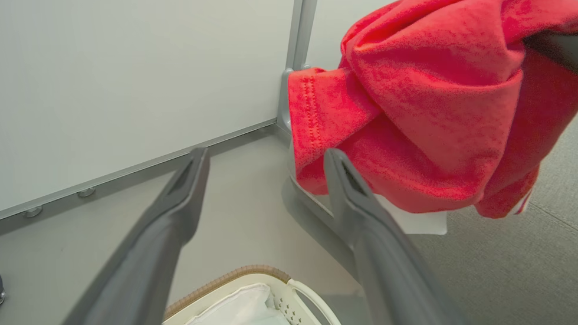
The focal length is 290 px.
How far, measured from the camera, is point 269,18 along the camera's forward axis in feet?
2.206

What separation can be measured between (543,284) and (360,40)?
15.35 inches

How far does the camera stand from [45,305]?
0.470m

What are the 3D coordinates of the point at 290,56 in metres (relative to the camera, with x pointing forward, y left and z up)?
(0.797, -0.006, 0.299)

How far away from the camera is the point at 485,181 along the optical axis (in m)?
0.182

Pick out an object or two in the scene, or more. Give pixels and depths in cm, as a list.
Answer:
- clothing [440, 98]: 16.1 cm

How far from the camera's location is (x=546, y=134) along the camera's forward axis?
0.183m

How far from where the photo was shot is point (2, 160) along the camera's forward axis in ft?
1.479

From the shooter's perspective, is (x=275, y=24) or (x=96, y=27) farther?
(x=275, y=24)

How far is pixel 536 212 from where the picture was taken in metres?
0.368

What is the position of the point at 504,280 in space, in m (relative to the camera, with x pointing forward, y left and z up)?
(0.392, -0.272, -0.149)

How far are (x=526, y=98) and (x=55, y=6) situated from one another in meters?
0.576

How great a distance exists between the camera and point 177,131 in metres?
0.680

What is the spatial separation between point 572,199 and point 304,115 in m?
0.379

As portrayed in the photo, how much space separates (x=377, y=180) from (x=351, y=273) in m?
0.483

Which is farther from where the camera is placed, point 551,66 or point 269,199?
point 269,199

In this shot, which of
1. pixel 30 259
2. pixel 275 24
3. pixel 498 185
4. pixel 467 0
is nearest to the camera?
pixel 467 0

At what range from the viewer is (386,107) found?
0.174 metres
